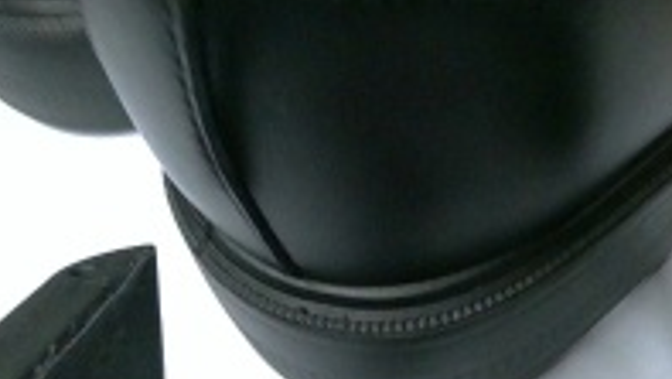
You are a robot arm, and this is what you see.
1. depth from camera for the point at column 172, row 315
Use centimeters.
15.2 centimeters
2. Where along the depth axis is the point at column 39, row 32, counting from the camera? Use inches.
6.1 inches
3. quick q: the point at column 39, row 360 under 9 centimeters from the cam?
yes
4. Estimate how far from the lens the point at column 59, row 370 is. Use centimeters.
6.8 centimeters
